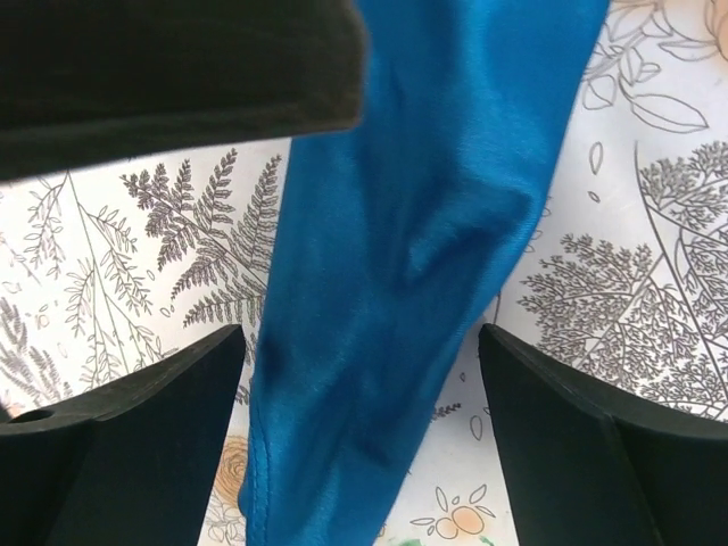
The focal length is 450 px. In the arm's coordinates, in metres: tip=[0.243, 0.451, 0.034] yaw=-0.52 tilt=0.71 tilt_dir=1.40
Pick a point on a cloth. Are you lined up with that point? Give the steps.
Cloth: at (423, 198)
Where the gripper would land, going straight down: (360, 335)
Gap right in the picture ≈ 0.022 m
Gap up in the picture ≈ 0.046 m
Picture right, in the arm's axes = (cos(yaw), sin(yaw)) = (cos(-0.52), sin(-0.52)) = (0.868, -0.497)
Picture up, in the arm's axes = (-sin(yaw), cos(yaw)) = (0.497, 0.868)
Move = gap right × picture right + gap up × picture up = 0.022 × (0.868, -0.497) + 0.046 × (0.497, 0.868) = (0.042, 0.029) m
Goal = tip + move = (0.243, 0.451) + (0.042, 0.029) = (0.285, 0.480) m
Distance to move = √(0.042² + 0.029²) = 0.051 m
Lined up (within 0.02 m)? 0.051 ≥ 0.02, so no
